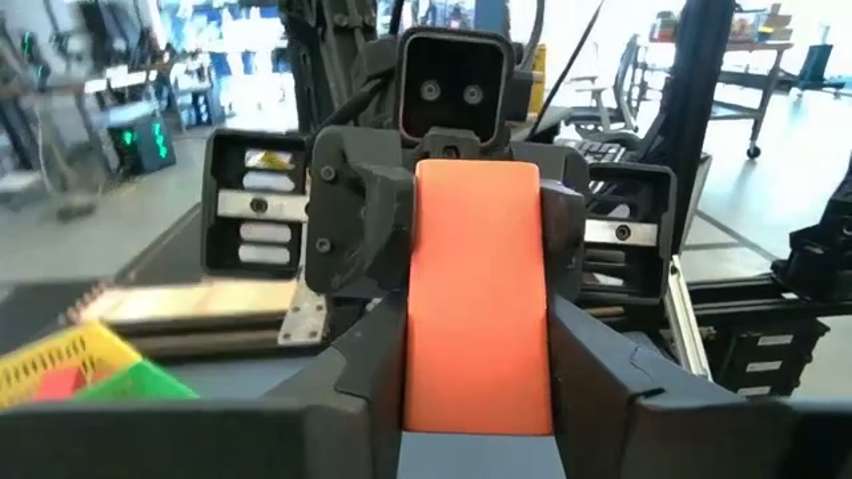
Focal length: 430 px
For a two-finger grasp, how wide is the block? Roughly 1.2 inches.
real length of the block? Roughly 2.3 inches.
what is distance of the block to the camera Roughly 3.6 inches.
